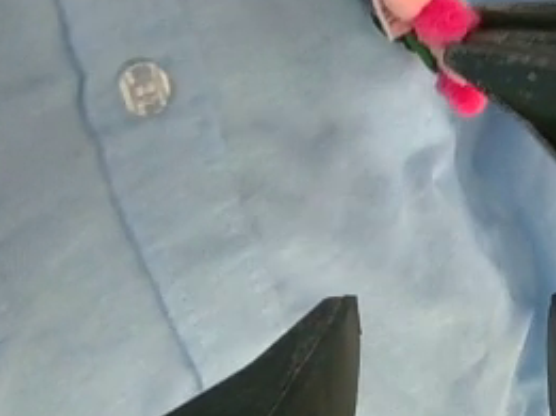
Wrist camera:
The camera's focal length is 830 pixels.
range to the point at (286, 67): 22.3 centimetres.
the point at (241, 304) z-depth: 22.0 centimetres.
camera range gap the point at (520, 348) over the point at (252, 297): 6.7 centimetres.
the point at (118, 318) range from camera: 19.5 centimetres.
lens-to-point at (540, 269) distance: 29.7 centimetres.
depth reading for the point at (120, 169): 19.1 centimetres.
